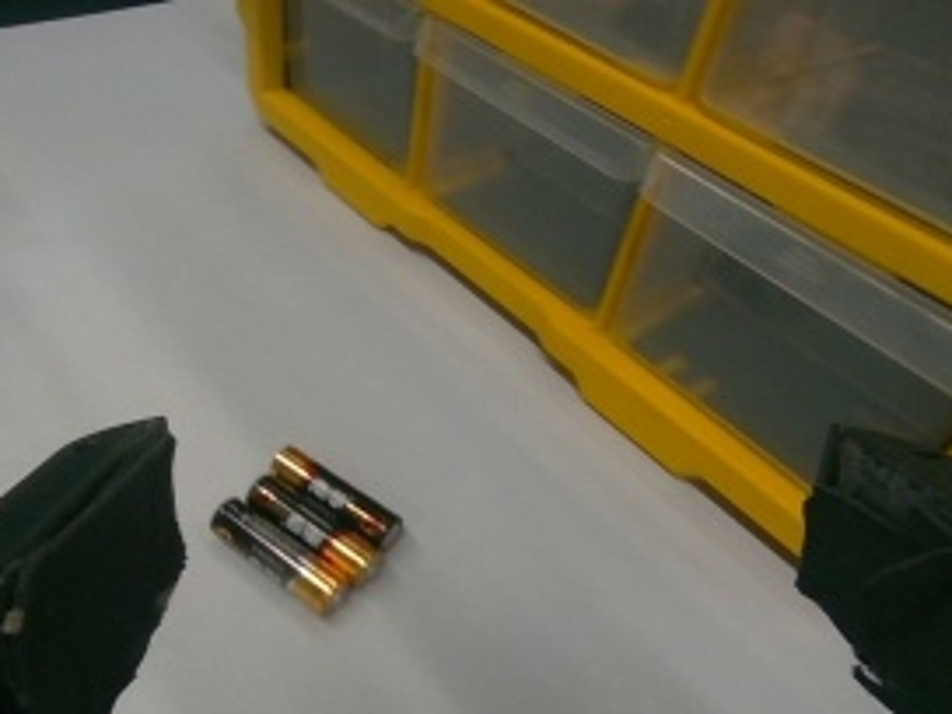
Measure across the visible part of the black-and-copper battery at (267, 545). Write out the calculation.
Actual span ≈ 5.0 cm
Edge pixels: (219, 507), (337, 601)
Span in pixels = √((337 − 219)² + (601 − 507)²) = 151 px
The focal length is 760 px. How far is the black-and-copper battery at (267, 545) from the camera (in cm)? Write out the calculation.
Depth = focal length × actual span ÷ span in pixels = 760 × 5.0 ÷ 151 = 25.2 cm
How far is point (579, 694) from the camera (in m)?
0.23
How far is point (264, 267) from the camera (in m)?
0.35
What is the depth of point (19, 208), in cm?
37.0
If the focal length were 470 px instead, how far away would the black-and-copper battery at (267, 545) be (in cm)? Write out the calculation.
Depth = focal length × actual span ÷ span in pixels = 470 × 5.0 ÷ 151 = 15.6 cm
